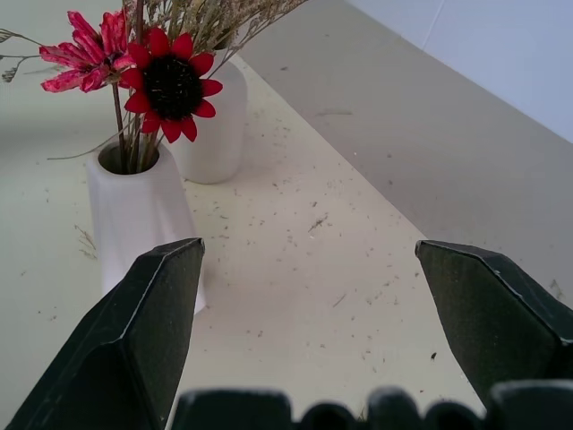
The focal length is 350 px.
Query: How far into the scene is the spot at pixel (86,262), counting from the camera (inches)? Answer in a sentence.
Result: Looking through the camera, the spot at pixel (86,262) is about 11.7 in away.
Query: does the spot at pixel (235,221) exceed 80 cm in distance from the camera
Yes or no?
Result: no
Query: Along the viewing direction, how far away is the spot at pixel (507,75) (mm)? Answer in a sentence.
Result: From where the picture was taken, the spot at pixel (507,75) is about 590 mm away.
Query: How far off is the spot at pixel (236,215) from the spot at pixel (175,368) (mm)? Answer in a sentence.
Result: The segment joining the spot at pixel (175,368) and the spot at pixel (236,215) has a length of 289 mm.
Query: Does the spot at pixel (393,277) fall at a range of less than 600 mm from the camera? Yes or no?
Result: yes
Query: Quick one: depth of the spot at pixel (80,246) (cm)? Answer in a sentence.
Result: The spot at pixel (80,246) is at a depth of 30.6 cm.
